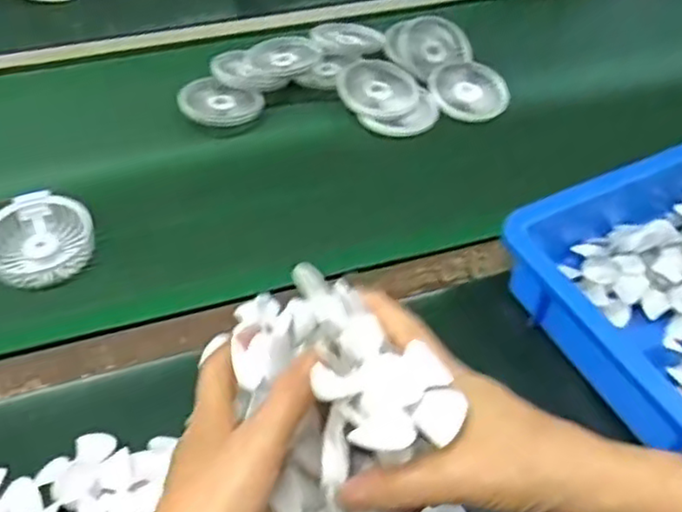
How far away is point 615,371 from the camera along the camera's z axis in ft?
1.596

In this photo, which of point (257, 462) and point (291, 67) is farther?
point (291, 67)

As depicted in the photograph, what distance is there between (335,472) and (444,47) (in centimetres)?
63.6

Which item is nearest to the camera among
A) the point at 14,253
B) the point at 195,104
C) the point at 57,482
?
the point at 57,482

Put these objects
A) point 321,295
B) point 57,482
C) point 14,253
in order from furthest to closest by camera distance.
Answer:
point 14,253 → point 57,482 → point 321,295

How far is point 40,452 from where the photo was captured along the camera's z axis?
0.480m

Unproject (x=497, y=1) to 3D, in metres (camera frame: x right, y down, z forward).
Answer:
(0.222, -0.361, 0.966)

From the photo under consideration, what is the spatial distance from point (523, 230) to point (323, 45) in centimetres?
41.1

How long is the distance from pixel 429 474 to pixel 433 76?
0.586m

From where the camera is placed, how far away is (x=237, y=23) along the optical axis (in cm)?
90.5

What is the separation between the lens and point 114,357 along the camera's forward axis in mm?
541

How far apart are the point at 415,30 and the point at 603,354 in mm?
503

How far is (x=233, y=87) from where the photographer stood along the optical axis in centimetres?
78.4

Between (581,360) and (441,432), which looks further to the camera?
(581,360)

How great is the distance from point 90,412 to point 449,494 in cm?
30.1

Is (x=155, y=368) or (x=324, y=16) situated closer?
(x=155, y=368)

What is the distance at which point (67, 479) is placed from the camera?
45.9 cm

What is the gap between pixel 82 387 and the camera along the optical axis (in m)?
0.512

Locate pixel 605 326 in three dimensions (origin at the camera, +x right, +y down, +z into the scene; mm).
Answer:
(189, 50, 490)

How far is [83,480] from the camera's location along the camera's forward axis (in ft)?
1.491

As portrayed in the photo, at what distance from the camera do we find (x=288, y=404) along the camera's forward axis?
1.082ft

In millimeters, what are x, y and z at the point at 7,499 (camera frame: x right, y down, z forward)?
(-224, 163, 452)
